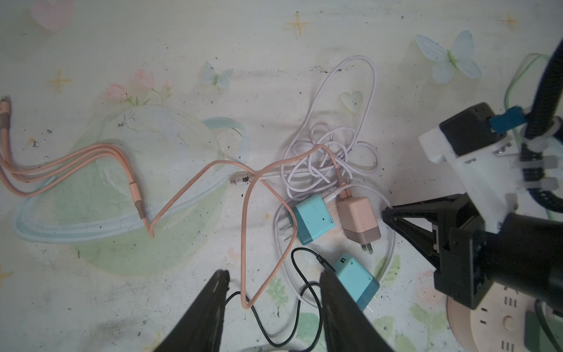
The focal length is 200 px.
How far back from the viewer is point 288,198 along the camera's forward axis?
25.7 cm

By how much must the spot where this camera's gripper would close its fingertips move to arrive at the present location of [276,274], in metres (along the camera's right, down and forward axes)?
(0.003, 0.069, 0.147)

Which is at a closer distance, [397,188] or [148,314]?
[148,314]

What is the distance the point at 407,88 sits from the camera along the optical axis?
0.987ft

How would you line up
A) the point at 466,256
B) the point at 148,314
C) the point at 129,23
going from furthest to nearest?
the point at 129,23, the point at 148,314, the point at 466,256

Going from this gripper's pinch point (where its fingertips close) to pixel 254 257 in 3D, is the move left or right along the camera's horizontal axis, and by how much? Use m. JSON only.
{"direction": "left", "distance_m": 0.023}

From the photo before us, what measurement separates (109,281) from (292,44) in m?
0.37

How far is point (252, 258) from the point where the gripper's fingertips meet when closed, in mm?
158

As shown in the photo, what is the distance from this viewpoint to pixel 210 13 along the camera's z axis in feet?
0.94

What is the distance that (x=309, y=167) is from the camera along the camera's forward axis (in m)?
0.26

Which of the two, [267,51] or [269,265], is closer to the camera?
[269,265]

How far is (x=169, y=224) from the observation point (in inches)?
9.37

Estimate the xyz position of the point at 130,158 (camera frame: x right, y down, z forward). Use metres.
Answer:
(-0.178, -0.012, 0.245)

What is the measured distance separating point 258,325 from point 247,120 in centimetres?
23.5

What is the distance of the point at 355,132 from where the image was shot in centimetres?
27.7

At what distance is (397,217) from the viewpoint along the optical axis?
0.765 feet

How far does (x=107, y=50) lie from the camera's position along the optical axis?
0.26 m

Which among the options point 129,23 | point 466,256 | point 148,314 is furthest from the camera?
point 129,23

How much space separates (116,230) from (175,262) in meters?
0.08

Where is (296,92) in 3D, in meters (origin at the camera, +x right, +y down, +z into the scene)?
(0.032, -0.102, 0.281)

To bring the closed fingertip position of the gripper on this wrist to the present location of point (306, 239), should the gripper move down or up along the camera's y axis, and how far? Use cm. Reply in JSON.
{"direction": "down", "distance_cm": 2.6}

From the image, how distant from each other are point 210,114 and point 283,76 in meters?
0.11

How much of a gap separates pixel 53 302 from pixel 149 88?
25.1 cm

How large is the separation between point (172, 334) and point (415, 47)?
16.83 inches

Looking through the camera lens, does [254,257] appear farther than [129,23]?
No

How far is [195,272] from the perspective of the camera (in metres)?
0.23

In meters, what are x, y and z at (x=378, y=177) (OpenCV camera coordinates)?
(0.144, 0.010, 0.274)
